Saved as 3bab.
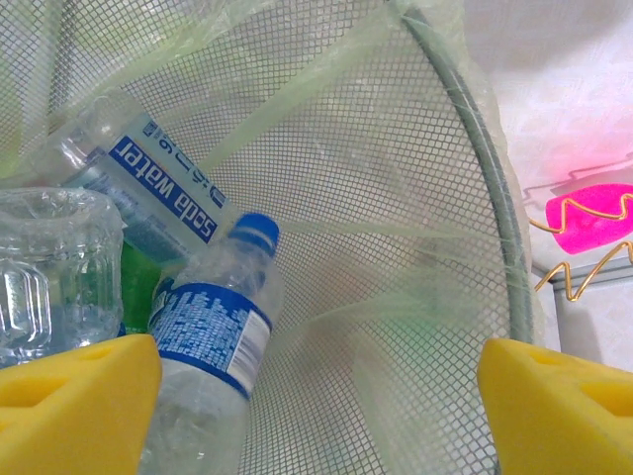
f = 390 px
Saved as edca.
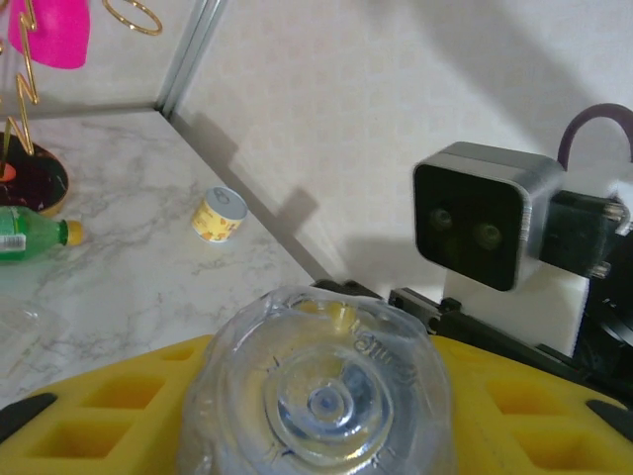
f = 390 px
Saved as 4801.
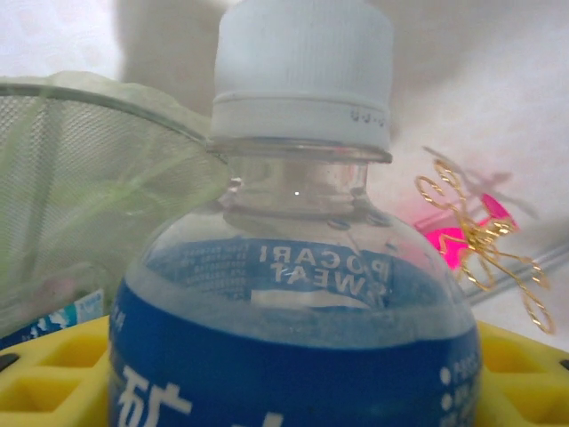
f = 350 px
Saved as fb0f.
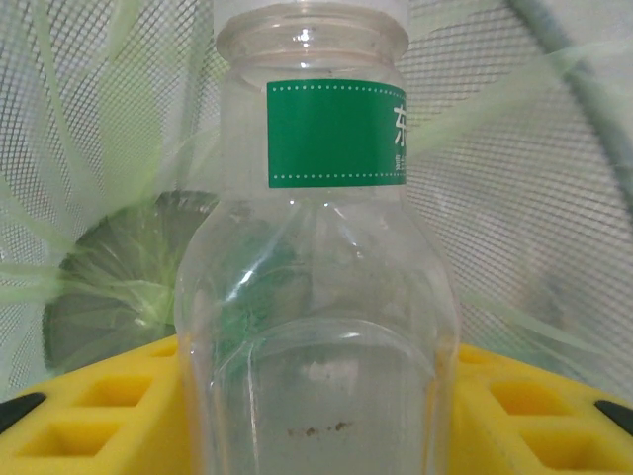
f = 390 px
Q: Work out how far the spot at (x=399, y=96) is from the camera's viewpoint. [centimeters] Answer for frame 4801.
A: Its depth is about 44.3 centimetres.
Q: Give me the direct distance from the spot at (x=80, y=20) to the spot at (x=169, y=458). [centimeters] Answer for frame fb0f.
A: About 14.2 centimetres.
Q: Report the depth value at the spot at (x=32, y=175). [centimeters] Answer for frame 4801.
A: About 25.2 centimetres from the camera.
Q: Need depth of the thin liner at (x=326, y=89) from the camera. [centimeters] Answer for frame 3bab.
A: The camera is 19.8 centimetres from the thin liner at (x=326, y=89).
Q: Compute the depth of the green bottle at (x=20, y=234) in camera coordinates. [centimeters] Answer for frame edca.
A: Depth: 41.1 centimetres.
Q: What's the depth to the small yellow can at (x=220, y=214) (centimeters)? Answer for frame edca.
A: It's 60.1 centimetres away.
